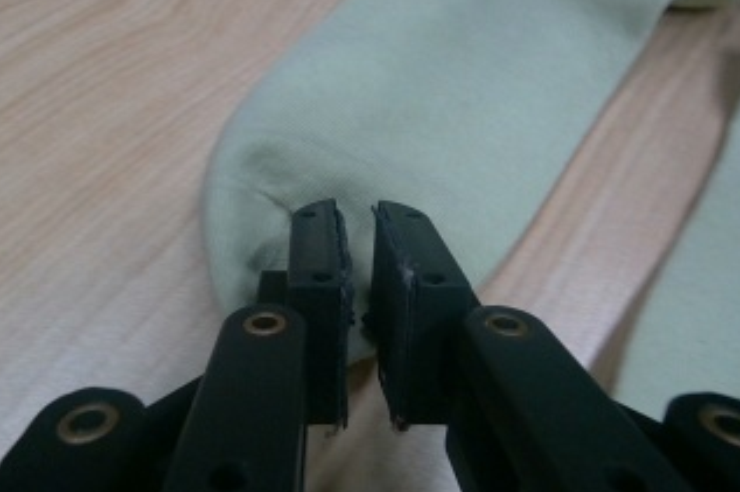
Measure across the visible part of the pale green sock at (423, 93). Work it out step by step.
Physical size ≈ 7.4 cm
Edges: (333, 14), (543, 200)
Apparent size = √((543 − 333)² + (200 − 14)²) = 281 px
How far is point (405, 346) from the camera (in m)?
0.07
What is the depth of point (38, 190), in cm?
12.2
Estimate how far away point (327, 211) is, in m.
0.10
